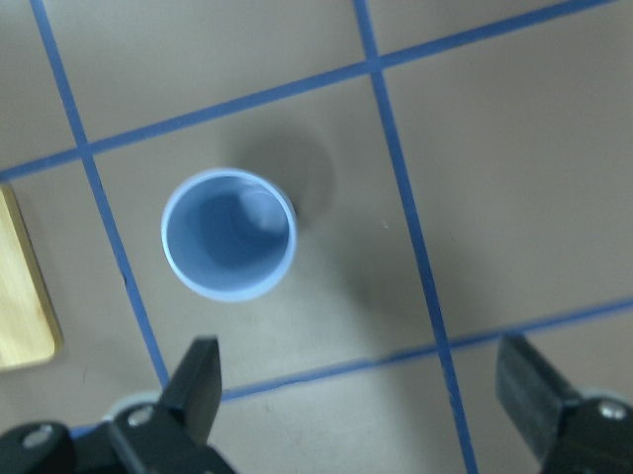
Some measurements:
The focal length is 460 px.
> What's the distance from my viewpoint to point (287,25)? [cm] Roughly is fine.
37 cm
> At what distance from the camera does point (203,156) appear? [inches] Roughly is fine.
16 in
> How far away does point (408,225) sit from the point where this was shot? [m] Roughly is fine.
0.39 m
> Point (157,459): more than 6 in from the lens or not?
No
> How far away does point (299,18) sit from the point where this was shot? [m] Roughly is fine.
0.37 m
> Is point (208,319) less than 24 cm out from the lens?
No
